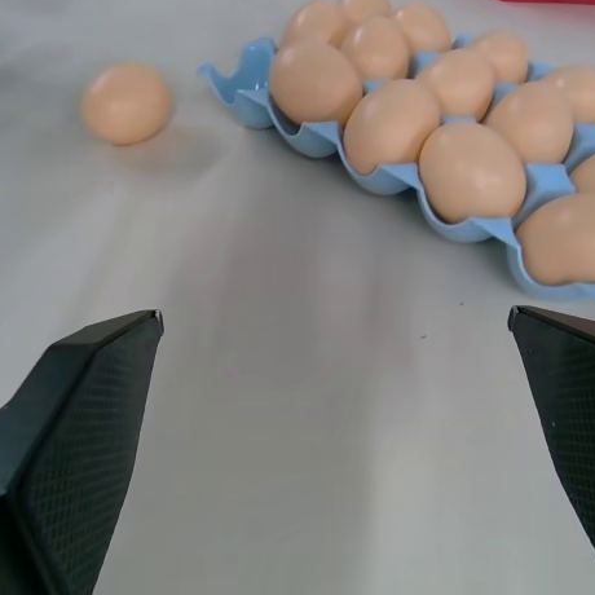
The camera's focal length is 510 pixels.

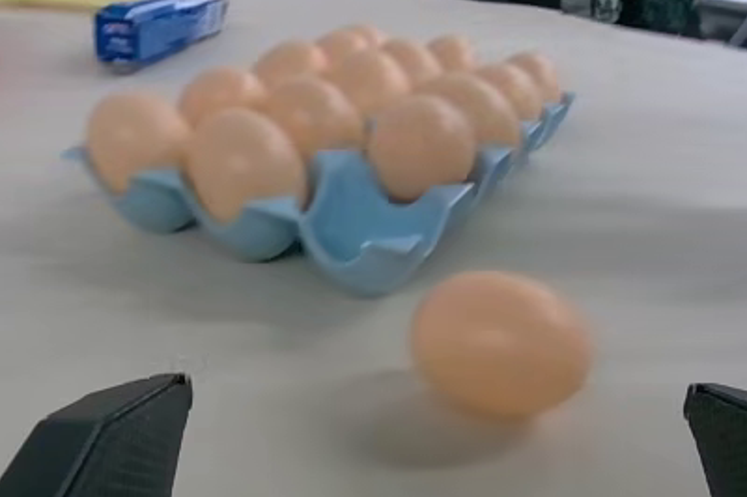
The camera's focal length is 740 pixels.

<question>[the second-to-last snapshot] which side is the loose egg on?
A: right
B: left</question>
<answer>B: left</answer>
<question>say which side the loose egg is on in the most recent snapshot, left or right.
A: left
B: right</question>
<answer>B: right</answer>
